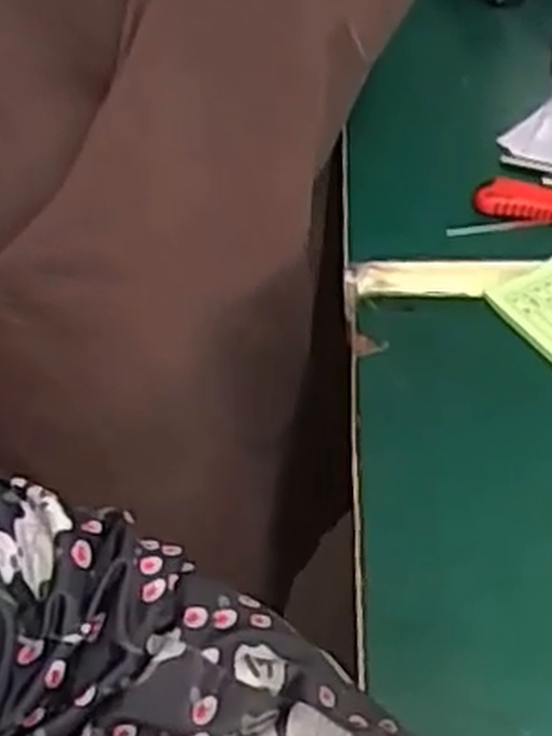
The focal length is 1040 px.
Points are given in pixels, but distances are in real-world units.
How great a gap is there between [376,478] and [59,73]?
0.758 ft

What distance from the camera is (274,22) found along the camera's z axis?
20.15 inches

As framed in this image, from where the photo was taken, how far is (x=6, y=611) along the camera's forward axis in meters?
0.299

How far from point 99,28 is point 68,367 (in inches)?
6.40

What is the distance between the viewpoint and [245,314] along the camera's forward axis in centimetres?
57.5

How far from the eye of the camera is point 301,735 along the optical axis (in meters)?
0.298

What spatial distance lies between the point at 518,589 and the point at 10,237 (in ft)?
0.954

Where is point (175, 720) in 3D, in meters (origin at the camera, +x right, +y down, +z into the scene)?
(-0.029, 0.104, 0.307)

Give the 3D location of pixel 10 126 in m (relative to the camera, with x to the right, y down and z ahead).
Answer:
(-0.119, -0.110, 0.503)

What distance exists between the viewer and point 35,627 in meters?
0.309

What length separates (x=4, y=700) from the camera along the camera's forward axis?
0.997ft

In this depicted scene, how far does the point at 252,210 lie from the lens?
0.523 metres

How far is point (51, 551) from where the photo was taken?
324mm

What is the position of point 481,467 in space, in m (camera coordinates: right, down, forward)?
(0.093, 0.045, 0.457)

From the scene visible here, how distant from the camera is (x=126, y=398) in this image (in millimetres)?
568
